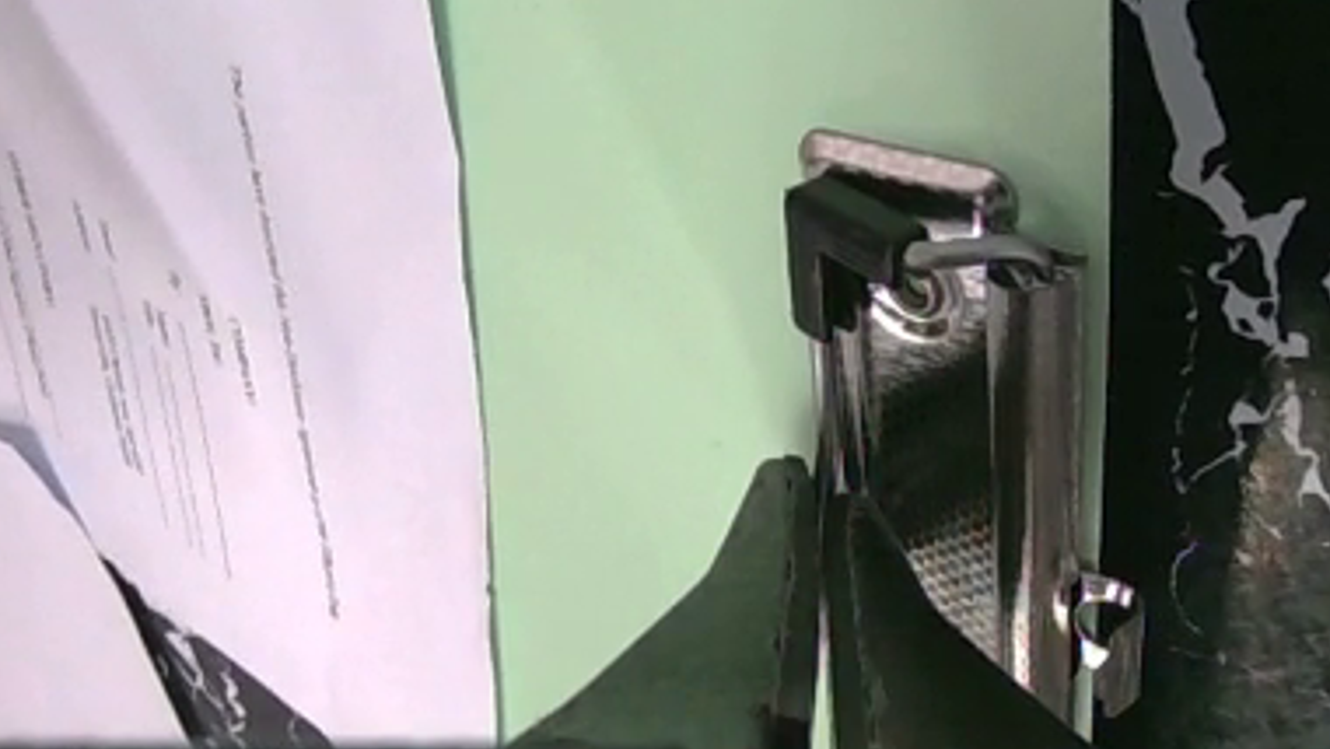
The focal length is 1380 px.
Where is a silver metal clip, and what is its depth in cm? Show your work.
Position in the image: (946, 334)
Edge pixels: (821, 454), (1080, 412)
Span in the image = √((1080 − 821)² + (454 − 412)²) = 262 px
Actual span ≈ 2.8 cm
Depth = focal length × actual span ÷ span in the image = 1380 × 2.8 ÷ 262 = 14.7 cm
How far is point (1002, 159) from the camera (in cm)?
14.6
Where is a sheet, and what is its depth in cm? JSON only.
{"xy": [82, 131], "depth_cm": 25.7}
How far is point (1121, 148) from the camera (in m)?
0.155
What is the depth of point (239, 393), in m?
0.266
